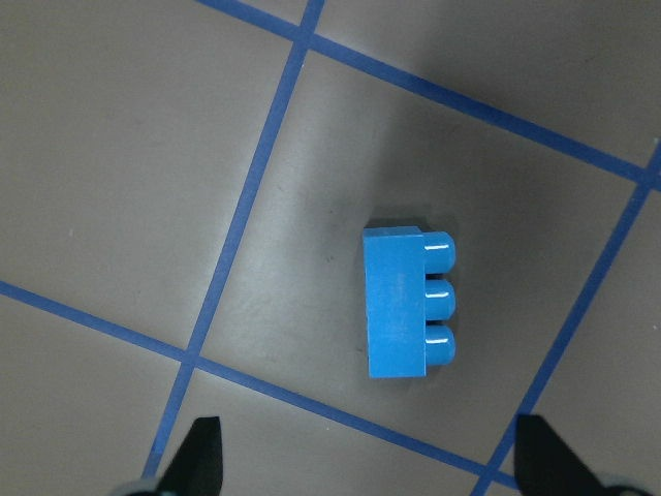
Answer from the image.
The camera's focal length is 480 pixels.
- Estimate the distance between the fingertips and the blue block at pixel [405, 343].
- 6.0 inches in a straight line.
